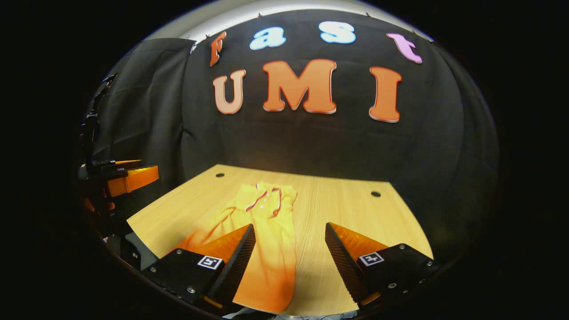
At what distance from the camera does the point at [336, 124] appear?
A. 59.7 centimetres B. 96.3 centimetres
A
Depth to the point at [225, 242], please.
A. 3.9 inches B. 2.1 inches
A
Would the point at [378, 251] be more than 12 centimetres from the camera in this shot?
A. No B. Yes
A
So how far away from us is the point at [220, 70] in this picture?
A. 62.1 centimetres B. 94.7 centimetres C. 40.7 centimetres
A
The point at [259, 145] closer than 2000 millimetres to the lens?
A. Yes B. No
A
